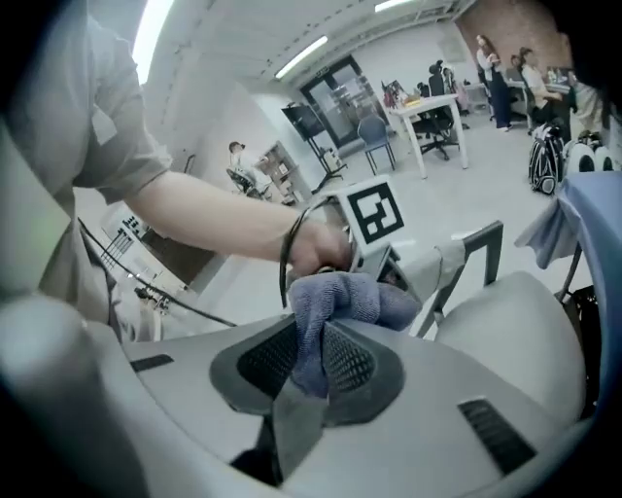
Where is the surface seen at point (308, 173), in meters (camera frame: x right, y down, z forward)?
(-0.072, -1.554, 3.033)

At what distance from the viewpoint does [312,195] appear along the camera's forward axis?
3.12 m

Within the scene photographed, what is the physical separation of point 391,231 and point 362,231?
0.109 ft

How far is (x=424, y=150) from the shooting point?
5.095 feet

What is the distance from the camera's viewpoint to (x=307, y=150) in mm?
3067

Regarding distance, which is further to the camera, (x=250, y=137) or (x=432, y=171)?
(x=250, y=137)

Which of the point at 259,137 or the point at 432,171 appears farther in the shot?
the point at 259,137

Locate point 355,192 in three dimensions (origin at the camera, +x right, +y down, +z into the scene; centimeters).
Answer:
(4.2, -5.2, 13.7)

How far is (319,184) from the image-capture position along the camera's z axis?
128.39 inches

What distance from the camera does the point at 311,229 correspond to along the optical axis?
0.16m

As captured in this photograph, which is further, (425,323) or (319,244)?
(425,323)

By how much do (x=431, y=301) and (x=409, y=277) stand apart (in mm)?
708

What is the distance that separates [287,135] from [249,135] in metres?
0.81

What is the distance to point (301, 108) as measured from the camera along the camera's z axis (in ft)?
7.76

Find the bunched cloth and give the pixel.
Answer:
[336,298]

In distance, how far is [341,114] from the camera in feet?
11.96

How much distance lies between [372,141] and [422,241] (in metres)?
1.90

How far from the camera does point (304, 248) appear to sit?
164mm
